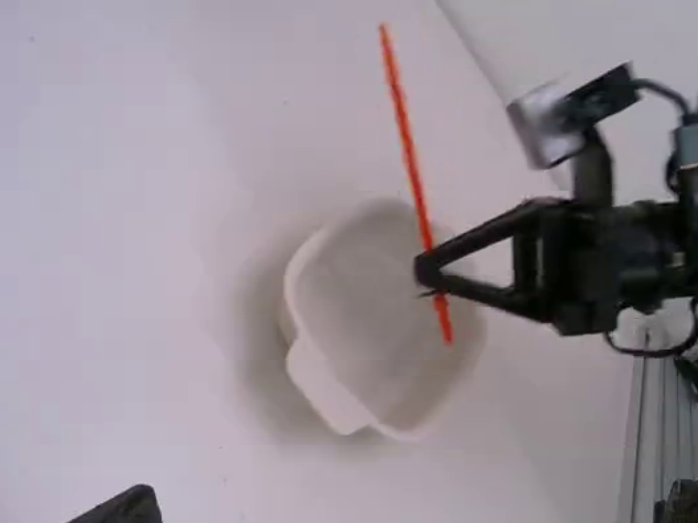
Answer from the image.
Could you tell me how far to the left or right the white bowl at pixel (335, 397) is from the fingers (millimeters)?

42 mm left

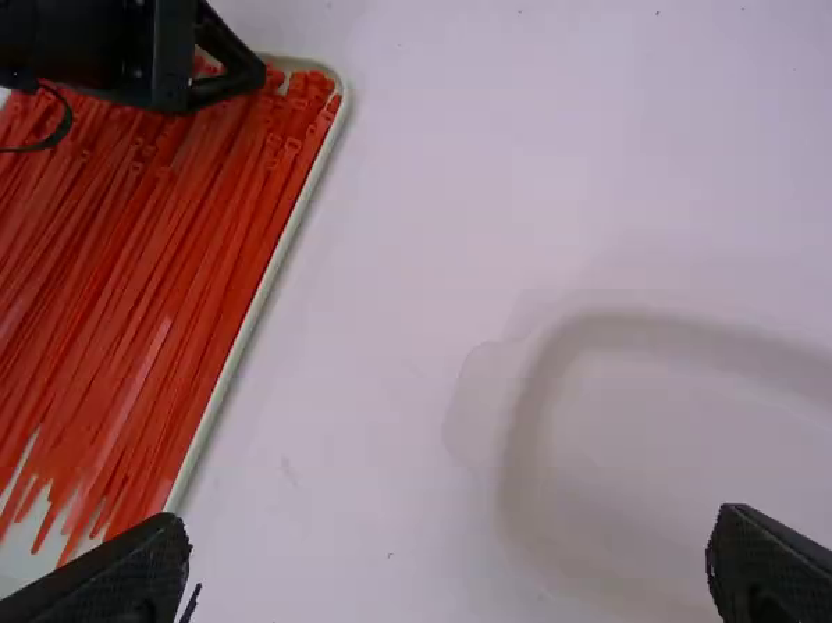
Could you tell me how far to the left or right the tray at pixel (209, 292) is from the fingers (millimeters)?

147 mm left

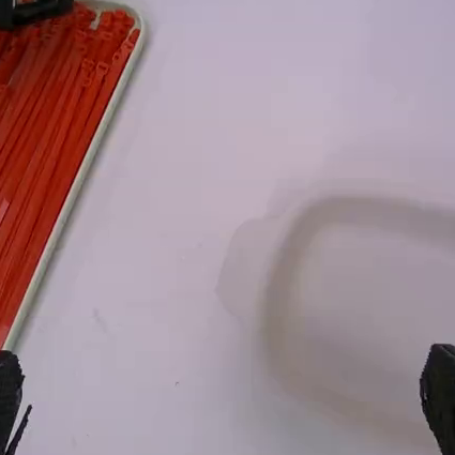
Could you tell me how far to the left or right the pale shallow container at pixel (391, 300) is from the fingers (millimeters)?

111 mm right

